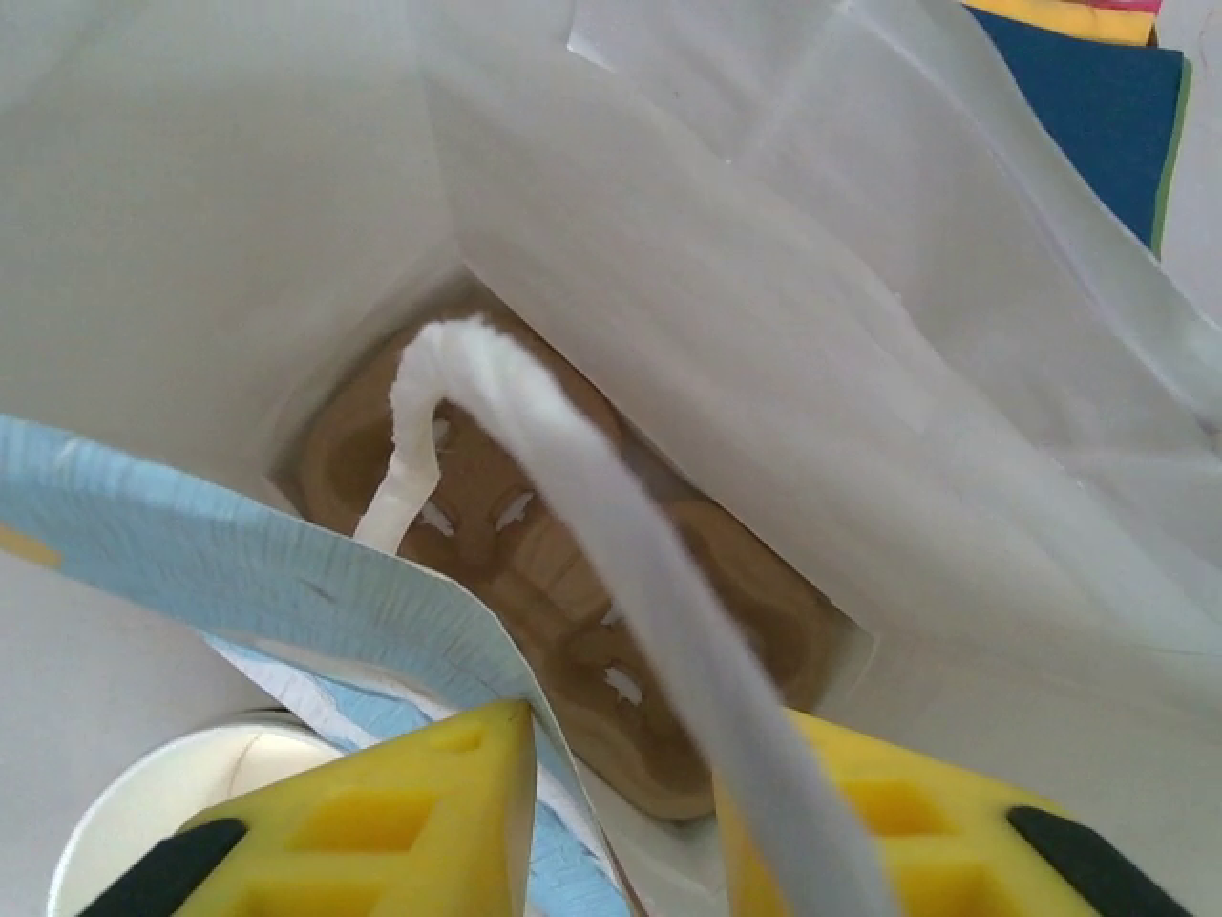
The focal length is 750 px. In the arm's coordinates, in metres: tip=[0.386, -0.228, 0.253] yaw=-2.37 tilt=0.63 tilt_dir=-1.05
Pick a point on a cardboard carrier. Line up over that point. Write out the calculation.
Cardboard carrier: pixel (571, 593)
Going straight down, the gripper lands at: (530, 631)
Gap right in the picture ≈ 0.017 m
Gap up in the picture ≈ 0.014 m
Picture right, in the arm's axes = (cos(yaw), sin(yaw)) = (cos(-2.37), sin(-2.37)) = (-0.717, -0.697)
Picture up, in the arm's axes = (-sin(yaw), cos(yaw)) = (0.697, -0.717)
Move = gap right · picture right + gap up · picture up = 0.017 · (-0.717, -0.697) + 0.014 · (0.697, -0.717) = (-0.002, -0.022) m
New position = tip + move = (0.386, -0.228) + (-0.002, -0.022) = (0.384, -0.250) m
Length of the move = √((-0.002)² + (-0.022)²) = 0.022 m
Lined up before the move (within 0.02 m)? 0.022 ≥ 0.02, so no
